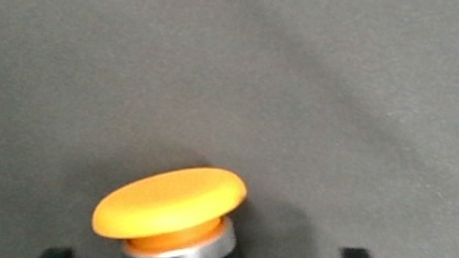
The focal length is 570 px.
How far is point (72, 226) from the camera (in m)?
0.163
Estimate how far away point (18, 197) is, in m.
0.162
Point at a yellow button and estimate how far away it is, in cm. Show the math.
Location: (178, 200)
Endpoints: (92, 220), (244, 187)
Apparent size = √((244 − 92)² + (220 − 187)²) = 156 px
Physical size ≈ 3.8 cm
Depth = focal length × physical size / apparent size = 570 × 3.8 / 156 = 13.9 cm
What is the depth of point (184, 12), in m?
0.165
